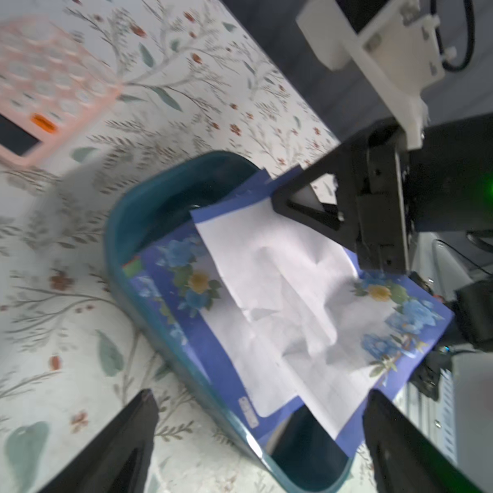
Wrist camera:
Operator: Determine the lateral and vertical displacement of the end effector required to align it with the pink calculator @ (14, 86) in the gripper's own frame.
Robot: left 7.2 in, then up 3.7 in
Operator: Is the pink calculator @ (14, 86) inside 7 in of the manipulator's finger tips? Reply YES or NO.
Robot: NO
